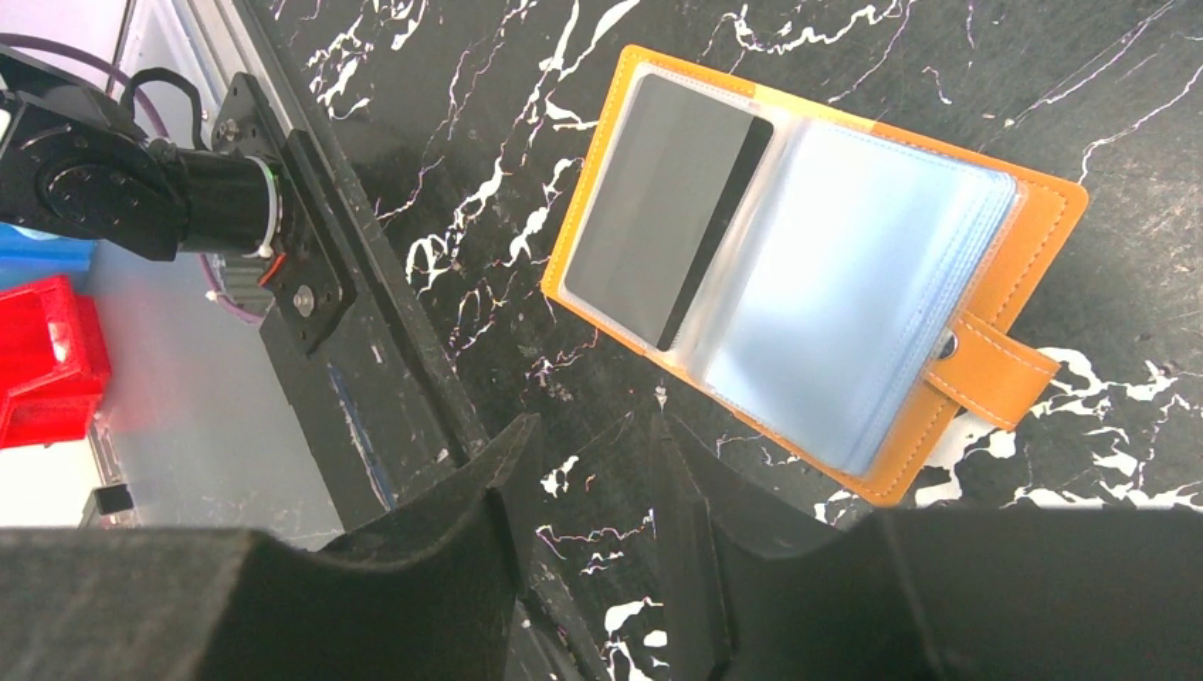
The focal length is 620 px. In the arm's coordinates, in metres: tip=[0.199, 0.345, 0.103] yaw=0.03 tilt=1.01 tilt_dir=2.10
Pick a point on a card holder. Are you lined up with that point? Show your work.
Card holder: at (790, 240)
Where the gripper would land, going straight down: (727, 395)
Offset right in the picture: about 0.023 m
Offset up in the picture: about 0.050 m
Picture right, in the arm's axes = (cos(yaw), sin(yaw)) = (cos(0.03), sin(0.03)) = (1.000, 0.030)
Picture up, in the arm's axes = (-sin(yaw), cos(yaw)) = (-0.030, 1.000)
Move = offset right * picture right + offset up * picture up = 0.023 * (1.000, 0.030) + 0.050 * (-0.030, 1.000) = (0.021, 0.051) m
New position = tip + move = (0.199, 0.345) + (0.021, 0.051) = (0.220, 0.396) m
Length of the move = sqrt(0.021^2 + 0.051^2) = 0.055 m
Lined up (within 0.02 m)? 0.055 >= 0.02, so no
